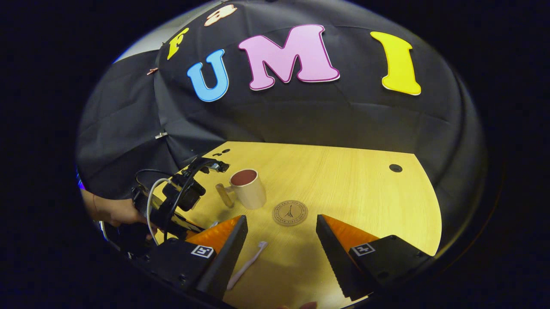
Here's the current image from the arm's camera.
### Can the camera see the cup right now? Yes or no?
yes

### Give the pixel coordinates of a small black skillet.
not in frame

### Taking depth into account, what's the distance between the point at (x=221, y=205) and the counter near (x=365, y=189), in centimeters?
42.1 cm

### What is the depth value of the coaster, in centimeters?
31.0 cm

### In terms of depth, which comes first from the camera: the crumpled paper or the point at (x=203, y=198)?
can't see any crumpled paper

